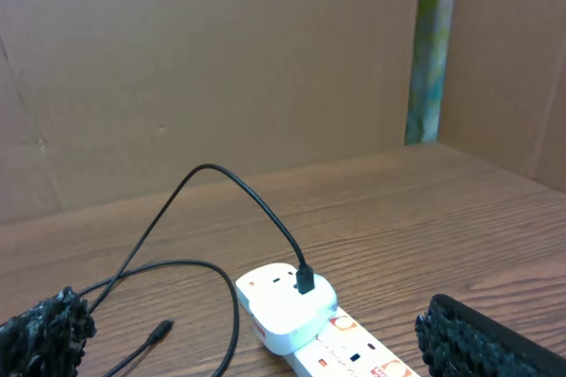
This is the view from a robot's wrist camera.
Looking down the gripper's axis, how far ahead of the tips is the white adapter at 290,313? Answer: 128 millimeters.
How far do the fingertips need to slide left or right to match up with the white adapter at 290,313? Answer: 22 millimeters right.
Where does the white adapter at 290,313 lie vertically with respect to the gripper's line of approach, according to the wrist camera? Answer: Should be 129 millimeters down.
